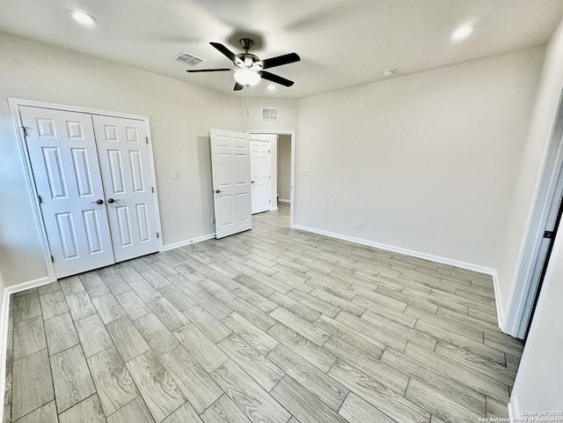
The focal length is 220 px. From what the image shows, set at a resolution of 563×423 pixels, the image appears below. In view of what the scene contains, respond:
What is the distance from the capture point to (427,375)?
154cm

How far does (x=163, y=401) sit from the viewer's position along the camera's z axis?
1.38 metres

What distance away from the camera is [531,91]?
245 cm

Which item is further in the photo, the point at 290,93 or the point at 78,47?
the point at 290,93

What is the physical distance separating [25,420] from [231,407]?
3.86 feet

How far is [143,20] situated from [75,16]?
577 mm

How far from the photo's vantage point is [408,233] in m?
3.53

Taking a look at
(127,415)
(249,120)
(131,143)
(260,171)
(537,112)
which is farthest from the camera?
(260,171)

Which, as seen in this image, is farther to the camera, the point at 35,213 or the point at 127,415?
the point at 35,213

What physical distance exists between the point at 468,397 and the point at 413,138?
304cm

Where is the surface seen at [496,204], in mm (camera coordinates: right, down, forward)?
(2740, -84, 2795)

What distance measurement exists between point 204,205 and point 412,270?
3.60m

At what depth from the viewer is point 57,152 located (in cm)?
259

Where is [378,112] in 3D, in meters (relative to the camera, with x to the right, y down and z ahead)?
(1.56, -1.59, 3.53)

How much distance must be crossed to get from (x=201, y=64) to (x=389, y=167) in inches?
124

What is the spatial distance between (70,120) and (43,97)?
292mm

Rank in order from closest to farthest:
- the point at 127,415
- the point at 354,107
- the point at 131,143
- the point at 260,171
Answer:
the point at 127,415
the point at 131,143
the point at 354,107
the point at 260,171

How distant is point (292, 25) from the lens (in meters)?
2.09

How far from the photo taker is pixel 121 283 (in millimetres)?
2715

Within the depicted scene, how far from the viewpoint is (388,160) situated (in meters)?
3.55

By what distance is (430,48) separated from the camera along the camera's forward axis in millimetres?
2459

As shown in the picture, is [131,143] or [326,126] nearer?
[131,143]

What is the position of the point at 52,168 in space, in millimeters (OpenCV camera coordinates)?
(-2695, -502, 2580)
